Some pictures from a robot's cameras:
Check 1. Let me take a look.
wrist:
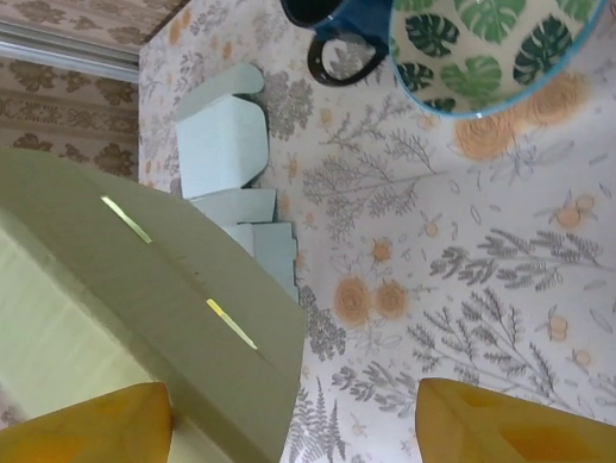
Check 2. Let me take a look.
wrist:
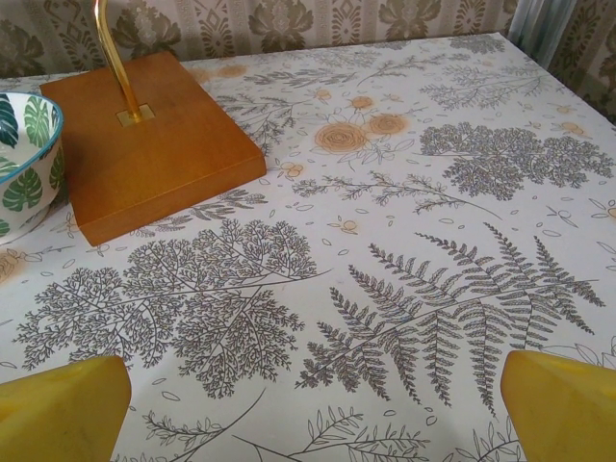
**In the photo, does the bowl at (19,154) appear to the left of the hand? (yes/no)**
yes

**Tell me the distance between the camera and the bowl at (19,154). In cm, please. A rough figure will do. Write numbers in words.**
twenty-six centimetres

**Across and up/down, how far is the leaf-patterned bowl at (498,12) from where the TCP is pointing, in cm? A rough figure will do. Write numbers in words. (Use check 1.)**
right thirteen centimetres, then up seven centimetres

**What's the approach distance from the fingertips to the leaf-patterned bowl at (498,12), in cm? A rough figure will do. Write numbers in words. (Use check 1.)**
twenty-three centimetres

